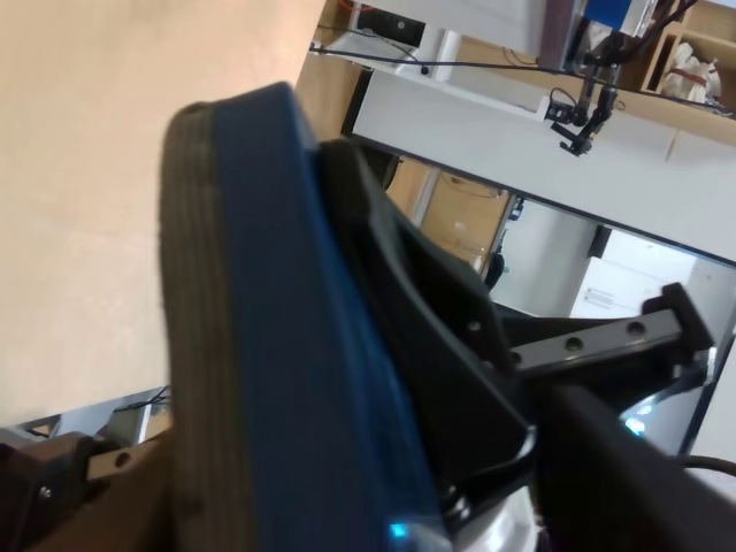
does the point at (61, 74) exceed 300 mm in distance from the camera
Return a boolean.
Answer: True
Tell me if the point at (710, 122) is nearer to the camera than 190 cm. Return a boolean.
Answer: False
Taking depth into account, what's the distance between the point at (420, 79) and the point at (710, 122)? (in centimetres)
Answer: 113.2 cm.
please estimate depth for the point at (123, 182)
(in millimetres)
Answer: 586 mm.
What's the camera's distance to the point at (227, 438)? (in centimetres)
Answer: 8.3 cm.
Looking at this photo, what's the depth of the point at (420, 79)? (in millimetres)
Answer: 2475 mm.
